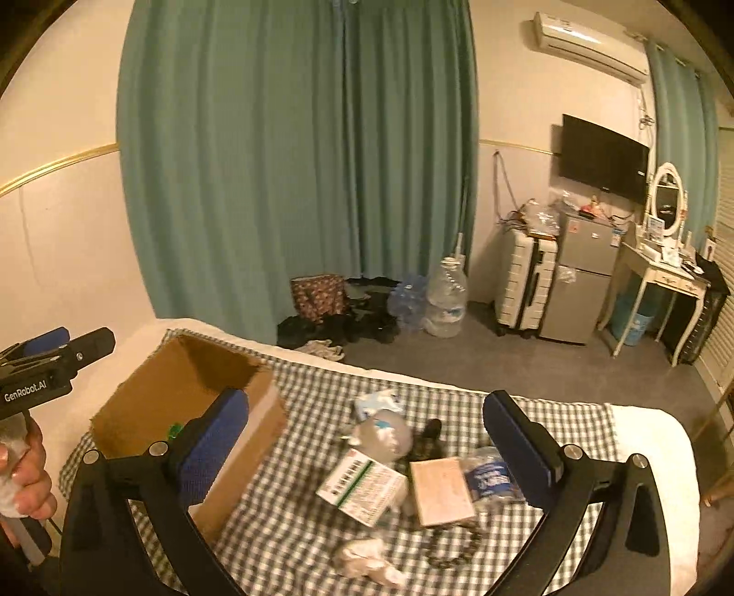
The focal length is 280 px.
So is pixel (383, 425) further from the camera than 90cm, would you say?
No.
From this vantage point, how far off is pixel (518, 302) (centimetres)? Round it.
148cm.
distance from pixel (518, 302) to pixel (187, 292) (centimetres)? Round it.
164cm.
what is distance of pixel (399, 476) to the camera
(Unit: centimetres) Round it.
28cm.
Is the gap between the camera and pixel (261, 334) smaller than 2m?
Yes.
